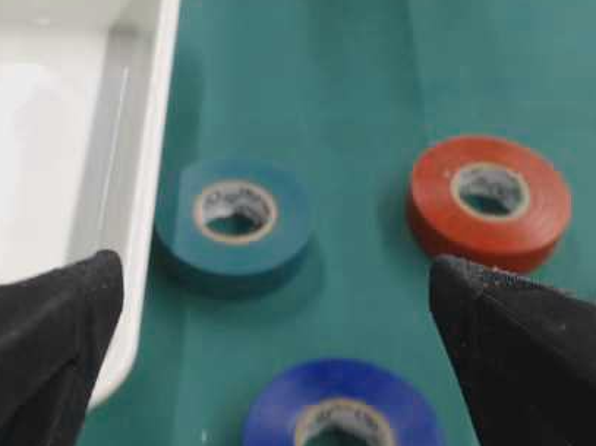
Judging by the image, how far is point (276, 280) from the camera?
401mm

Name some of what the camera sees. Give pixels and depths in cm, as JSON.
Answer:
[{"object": "blue roll", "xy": [343, 445], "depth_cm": 36.0}, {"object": "teal roll", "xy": [235, 223], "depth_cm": 43.2}]

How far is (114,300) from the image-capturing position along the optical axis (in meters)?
0.16

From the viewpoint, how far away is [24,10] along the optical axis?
514 millimetres

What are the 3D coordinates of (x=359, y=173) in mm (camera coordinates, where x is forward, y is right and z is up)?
(462, 30, 25)

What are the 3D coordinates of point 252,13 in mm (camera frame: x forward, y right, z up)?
(544, -26, 122)

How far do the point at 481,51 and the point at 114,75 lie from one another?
207 mm

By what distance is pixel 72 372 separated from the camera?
14.3cm

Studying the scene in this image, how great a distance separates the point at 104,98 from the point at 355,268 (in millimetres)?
163

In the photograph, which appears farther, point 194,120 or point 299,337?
point 194,120

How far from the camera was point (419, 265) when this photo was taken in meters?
0.42

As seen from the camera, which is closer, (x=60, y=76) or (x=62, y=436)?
(x=62, y=436)

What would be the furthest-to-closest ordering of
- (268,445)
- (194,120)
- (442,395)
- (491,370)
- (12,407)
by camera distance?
1. (194,120)
2. (442,395)
3. (268,445)
4. (491,370)
5. (12,407)

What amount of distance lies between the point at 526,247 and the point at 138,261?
17.1 cm

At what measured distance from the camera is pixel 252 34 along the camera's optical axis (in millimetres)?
530

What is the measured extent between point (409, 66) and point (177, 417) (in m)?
0.26

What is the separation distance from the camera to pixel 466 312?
157mm

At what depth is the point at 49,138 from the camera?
1.497 ft
